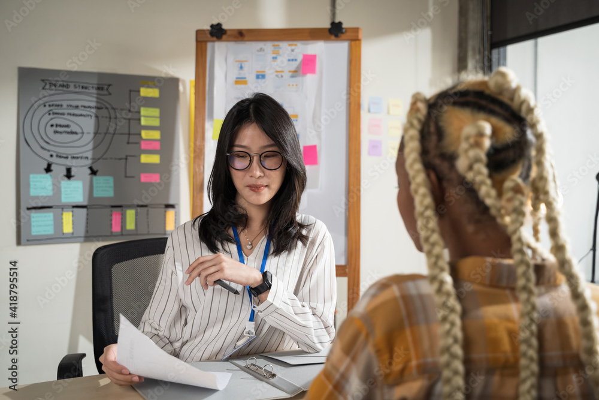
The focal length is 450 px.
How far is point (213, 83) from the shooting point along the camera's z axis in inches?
94.9

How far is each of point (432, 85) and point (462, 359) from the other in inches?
111

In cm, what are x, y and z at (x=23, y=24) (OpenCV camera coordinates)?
(-148, -94, 242)

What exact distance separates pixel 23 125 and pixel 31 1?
0.67 m

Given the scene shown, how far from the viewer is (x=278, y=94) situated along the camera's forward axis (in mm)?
2449

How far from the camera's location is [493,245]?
0.66 meters

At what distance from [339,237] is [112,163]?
1350 mm

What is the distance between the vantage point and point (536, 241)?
687 millimetres

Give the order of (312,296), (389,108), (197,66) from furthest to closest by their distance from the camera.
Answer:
(389,108) > (197,66) > (312,296)

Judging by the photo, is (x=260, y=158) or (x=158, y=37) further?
(x=158, y=37)

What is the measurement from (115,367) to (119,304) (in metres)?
0.62

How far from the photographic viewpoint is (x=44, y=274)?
97.7 inches

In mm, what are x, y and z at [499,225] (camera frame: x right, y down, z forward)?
(287, 36, 649)

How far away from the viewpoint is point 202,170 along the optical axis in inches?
93.6

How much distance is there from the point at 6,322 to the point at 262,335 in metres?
1.76

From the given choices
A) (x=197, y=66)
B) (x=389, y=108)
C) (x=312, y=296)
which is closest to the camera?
(x=312, y=296)

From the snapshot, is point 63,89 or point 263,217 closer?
point 263,217

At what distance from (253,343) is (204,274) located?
0.36 m

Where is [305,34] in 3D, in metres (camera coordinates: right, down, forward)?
(0.03, -0.89, 2.44)

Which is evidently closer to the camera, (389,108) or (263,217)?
(263,217)

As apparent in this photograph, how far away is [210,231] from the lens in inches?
60.6

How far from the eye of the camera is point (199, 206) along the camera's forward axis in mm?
2387

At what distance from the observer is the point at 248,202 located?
1.63m
